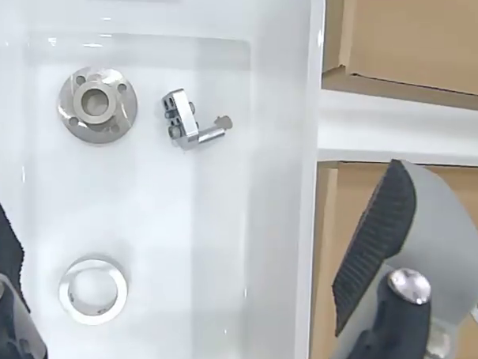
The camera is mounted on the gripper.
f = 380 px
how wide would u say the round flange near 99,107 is 2.2 inches
